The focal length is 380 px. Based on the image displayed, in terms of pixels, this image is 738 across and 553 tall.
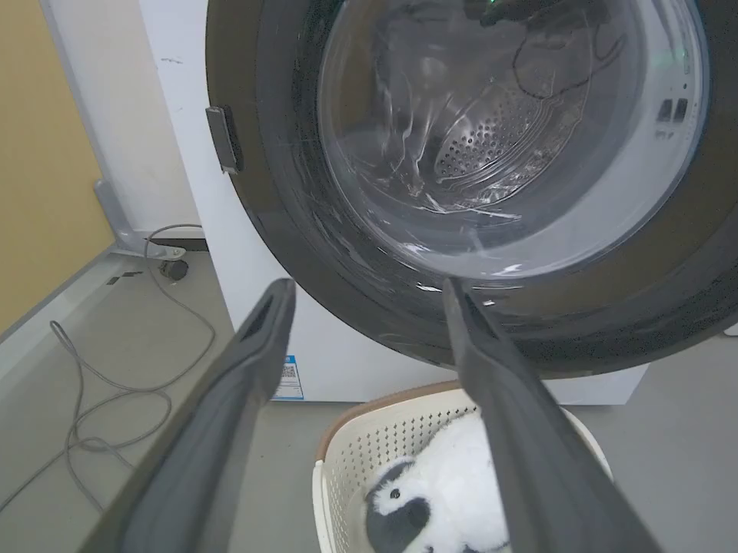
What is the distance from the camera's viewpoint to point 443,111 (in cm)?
39.2

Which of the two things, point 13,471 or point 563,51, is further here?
point 13,471

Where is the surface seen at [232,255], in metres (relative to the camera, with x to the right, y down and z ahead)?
(-0.168, -0.026, 0.461)

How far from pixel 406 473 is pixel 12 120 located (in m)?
0.982

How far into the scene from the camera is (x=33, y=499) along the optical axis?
1.815ft

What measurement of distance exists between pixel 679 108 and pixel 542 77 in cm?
13.5

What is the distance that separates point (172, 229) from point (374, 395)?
0.806 metres

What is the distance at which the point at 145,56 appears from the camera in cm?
80.9

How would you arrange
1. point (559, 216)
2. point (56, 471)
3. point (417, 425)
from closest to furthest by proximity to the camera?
point (559, 216), point (417, 425), point (56, 471)

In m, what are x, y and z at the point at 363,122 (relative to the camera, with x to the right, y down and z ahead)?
(-0.007, -0.164, 0.393)

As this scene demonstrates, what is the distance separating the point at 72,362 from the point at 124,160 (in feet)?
1.690

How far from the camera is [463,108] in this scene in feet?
1.278

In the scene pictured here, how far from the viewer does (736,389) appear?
63.5cm

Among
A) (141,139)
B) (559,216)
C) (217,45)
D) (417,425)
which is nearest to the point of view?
(217,45)

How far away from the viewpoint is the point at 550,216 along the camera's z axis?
0.428 metres

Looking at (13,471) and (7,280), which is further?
(7,280)

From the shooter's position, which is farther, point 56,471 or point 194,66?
point 56,471

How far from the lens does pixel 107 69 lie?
0.833 metres

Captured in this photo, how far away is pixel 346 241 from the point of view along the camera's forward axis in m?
0.420

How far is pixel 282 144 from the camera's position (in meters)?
0.364

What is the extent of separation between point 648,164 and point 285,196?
0.380 m

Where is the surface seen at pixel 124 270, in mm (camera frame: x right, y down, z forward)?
(-686, -16, 1052)
